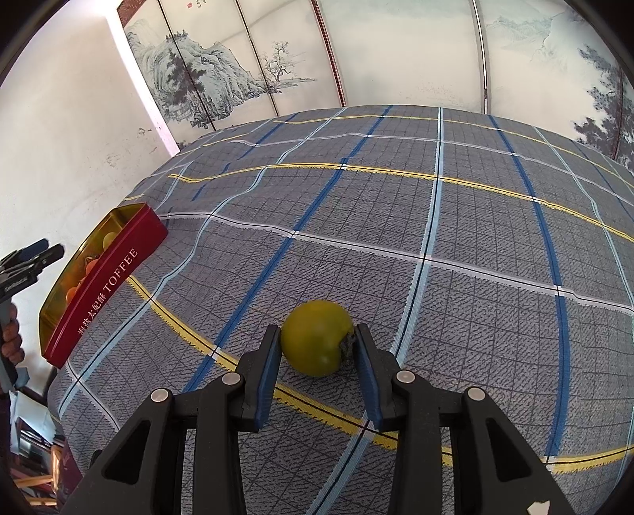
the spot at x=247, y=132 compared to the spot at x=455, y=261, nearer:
spot at x=455, y=261
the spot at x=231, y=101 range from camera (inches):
41.7
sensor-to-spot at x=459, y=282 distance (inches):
5.2
